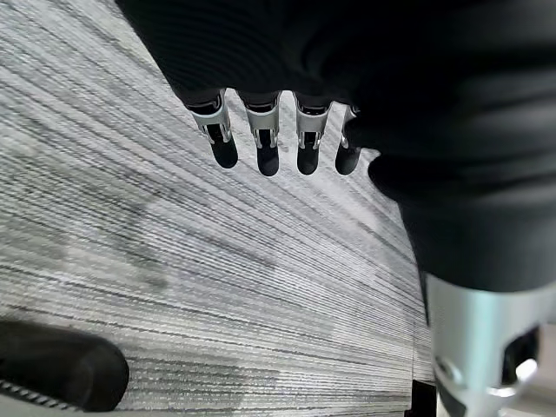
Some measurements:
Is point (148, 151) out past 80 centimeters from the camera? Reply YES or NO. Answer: NO
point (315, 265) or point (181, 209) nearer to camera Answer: point (181, 209)
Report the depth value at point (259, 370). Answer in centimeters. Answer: 43.2 centimeters
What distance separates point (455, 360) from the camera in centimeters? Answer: 7.8 centimeters
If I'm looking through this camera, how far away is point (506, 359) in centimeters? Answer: 7.1 centimeters
